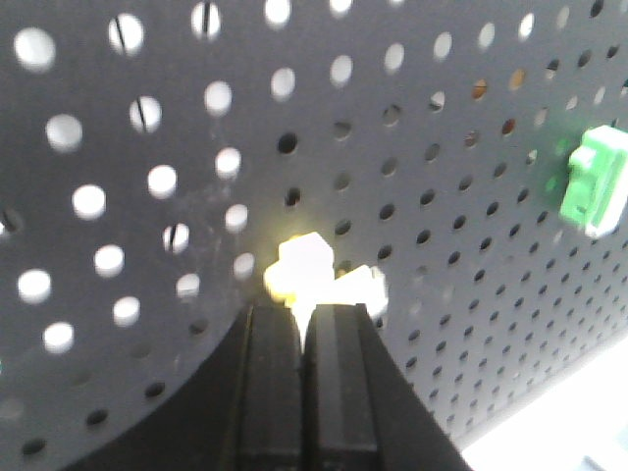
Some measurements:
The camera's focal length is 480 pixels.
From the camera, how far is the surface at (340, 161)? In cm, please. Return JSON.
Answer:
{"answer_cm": 14.1}
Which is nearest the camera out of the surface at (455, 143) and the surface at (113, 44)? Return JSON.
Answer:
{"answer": "surface at (113, 44)"}
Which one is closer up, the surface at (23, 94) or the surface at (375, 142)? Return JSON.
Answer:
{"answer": "surface at (23, 94)"}
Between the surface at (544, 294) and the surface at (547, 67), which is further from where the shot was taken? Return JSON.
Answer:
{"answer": "surface at (544, 294)"}
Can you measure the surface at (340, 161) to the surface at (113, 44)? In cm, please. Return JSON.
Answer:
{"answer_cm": 6.7}
